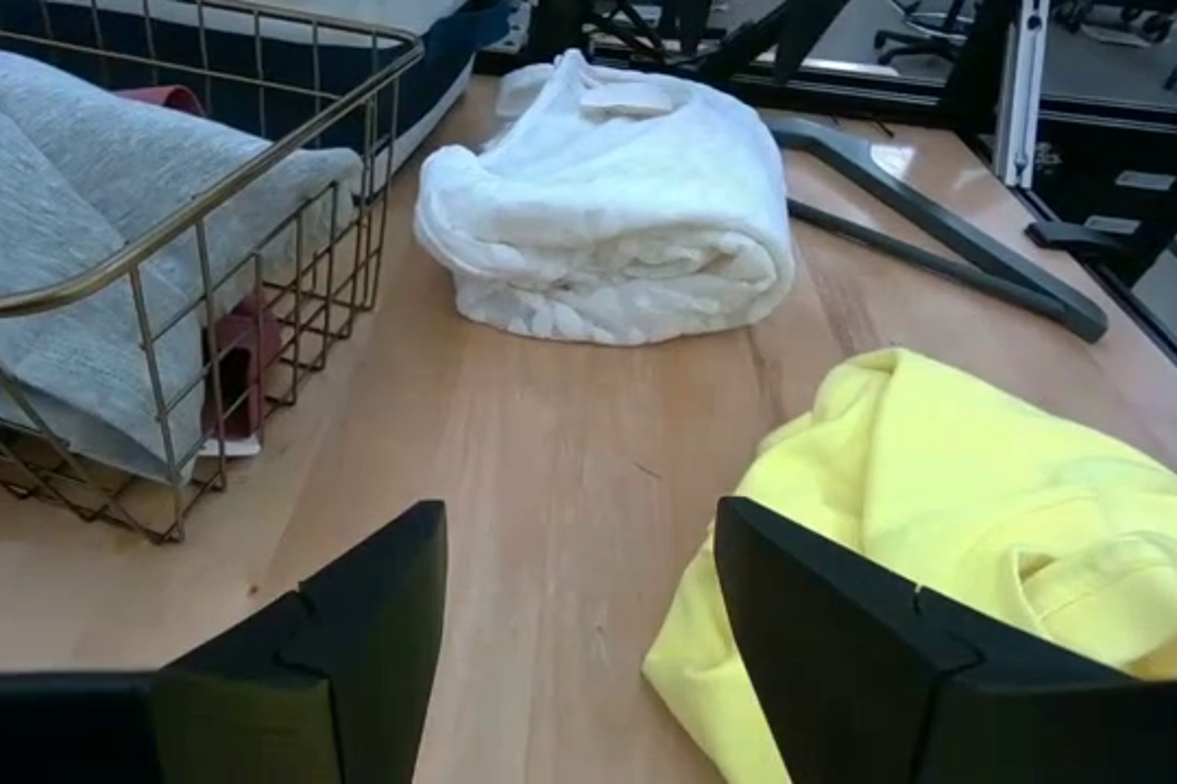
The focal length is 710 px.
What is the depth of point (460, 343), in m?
0.337
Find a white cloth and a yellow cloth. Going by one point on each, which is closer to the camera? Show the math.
White cloth: at (604, 229), depth: about 30.4 cm
Yellow cloth: at (988, 497), depth: about 21.3 cm
Compare the depths: 21.3 < 30.4
Answer: yellow cloth
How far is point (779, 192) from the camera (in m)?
0.345
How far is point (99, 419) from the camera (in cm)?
20.4
